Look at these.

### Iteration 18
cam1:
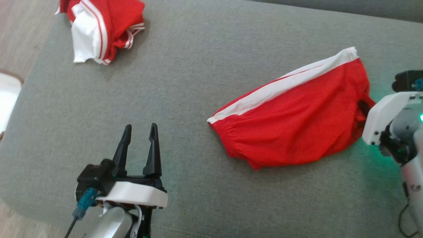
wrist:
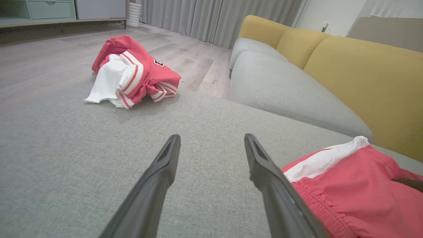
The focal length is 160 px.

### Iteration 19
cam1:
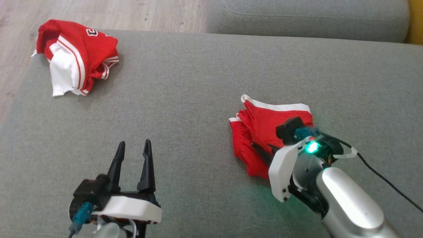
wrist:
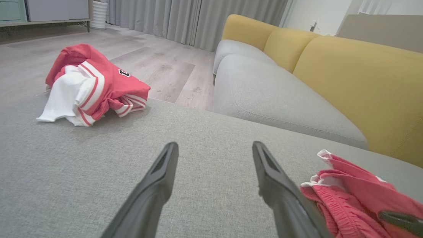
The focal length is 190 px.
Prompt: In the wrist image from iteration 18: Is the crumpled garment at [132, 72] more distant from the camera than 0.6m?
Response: No

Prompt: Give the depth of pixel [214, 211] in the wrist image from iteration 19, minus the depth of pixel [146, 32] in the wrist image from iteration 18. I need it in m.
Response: -2.43m

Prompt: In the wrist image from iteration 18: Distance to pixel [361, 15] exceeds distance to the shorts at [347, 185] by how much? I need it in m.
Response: 1.18m

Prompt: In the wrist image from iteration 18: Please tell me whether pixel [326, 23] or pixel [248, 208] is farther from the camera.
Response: Pixel [326, 23]

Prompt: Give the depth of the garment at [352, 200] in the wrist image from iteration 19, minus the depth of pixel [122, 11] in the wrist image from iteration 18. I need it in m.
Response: -2.04m

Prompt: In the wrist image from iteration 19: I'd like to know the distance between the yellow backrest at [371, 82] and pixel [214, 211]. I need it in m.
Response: 0.96m

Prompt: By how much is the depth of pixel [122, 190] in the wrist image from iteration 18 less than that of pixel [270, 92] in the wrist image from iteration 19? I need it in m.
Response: 0.59m

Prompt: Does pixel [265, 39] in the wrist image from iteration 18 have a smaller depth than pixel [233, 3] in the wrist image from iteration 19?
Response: Yes

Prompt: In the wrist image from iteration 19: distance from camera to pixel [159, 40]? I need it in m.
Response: 3.30m

